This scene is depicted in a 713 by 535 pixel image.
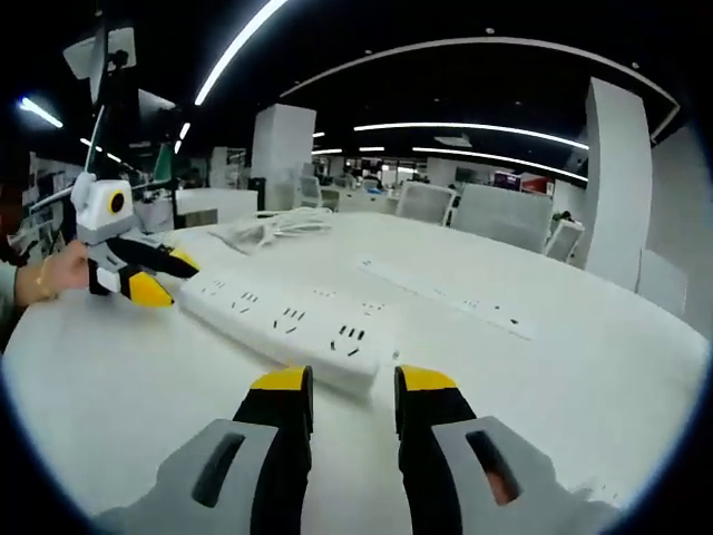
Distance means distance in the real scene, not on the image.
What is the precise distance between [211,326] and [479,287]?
1.149ft

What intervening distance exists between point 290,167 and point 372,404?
462.4 cm

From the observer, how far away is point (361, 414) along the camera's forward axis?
0.394ft

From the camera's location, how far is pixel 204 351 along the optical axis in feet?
0.48

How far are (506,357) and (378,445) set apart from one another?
0.14 meters

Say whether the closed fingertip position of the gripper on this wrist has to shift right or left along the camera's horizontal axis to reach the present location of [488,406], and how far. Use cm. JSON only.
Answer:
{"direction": "right", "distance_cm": 7.8}

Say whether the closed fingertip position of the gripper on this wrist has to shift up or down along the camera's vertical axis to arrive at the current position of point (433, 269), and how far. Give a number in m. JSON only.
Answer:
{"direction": "up", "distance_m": 0.054}

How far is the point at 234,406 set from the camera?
110 mm

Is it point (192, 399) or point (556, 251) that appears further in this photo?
point (556, 251)

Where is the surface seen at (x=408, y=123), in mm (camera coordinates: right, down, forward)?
(1048, -2883, 3951)

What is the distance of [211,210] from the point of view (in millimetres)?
1653

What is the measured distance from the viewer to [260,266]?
0.32 metres

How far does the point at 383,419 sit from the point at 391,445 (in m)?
0.02

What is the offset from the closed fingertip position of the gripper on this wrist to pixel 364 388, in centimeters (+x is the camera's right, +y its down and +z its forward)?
(-0.6, 1.8, 0.2)

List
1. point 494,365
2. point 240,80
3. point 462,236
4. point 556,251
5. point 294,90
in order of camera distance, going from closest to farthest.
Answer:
point 494,365
point 462,236
point 556,251
point 240,80
point 294,90

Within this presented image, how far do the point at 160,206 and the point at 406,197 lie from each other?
1925 millimetres

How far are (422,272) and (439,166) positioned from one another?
4.87m

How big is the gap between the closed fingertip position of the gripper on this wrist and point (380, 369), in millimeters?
35

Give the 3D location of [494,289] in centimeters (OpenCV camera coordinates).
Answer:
(21.5, 3.2, 31.9)

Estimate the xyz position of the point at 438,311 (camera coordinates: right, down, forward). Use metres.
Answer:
(0.092, 0.048, 0.247)

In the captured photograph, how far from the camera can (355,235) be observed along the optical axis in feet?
1.82

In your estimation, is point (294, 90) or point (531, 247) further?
point (294, 90)

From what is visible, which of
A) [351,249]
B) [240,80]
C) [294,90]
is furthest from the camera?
[294,90]

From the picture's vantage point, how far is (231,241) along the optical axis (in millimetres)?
414

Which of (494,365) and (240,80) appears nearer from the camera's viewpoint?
(494,365)

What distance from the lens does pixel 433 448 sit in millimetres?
49

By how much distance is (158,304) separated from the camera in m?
0.16
